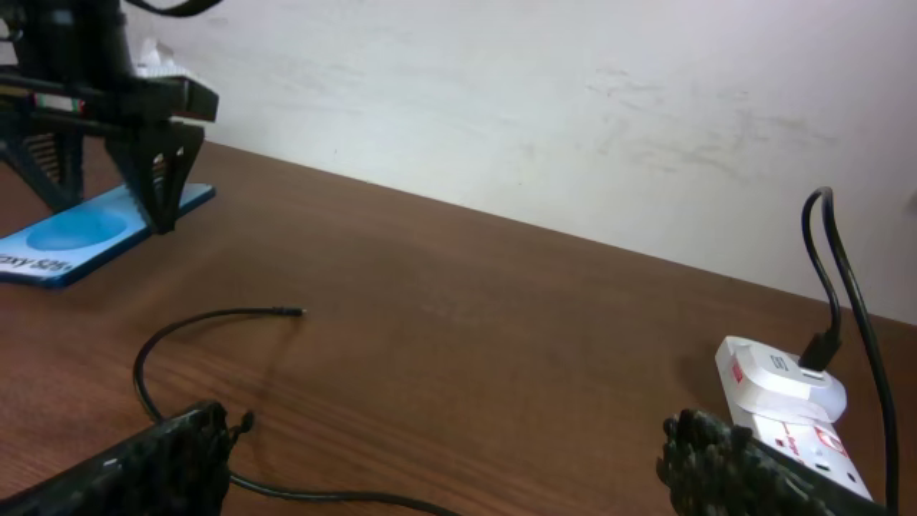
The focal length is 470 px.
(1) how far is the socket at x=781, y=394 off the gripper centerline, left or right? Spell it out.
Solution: nine inches right
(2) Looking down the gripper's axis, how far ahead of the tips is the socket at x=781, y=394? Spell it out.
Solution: seven inches
